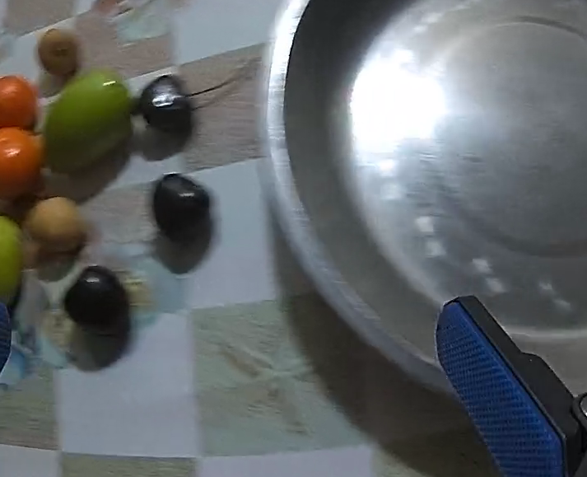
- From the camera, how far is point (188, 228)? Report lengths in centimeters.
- Around 20.1 centimeters
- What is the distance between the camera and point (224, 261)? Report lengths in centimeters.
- Around 21.0 centimeters
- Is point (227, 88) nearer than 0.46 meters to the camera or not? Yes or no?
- Yes
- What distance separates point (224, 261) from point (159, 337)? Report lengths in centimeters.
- Around 4.3 centimeters
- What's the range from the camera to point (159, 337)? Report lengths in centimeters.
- Around 20.5 centimeters
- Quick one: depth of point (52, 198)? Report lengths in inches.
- Around 8.4 inches
